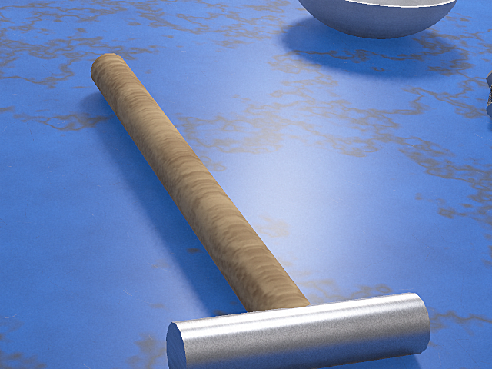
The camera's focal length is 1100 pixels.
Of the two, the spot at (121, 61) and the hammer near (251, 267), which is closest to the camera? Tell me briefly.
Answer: Should be the hammer near (251, 267).
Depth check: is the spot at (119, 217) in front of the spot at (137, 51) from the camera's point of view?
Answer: yes
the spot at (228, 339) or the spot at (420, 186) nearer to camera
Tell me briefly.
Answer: Going with the spot at (228, 339).
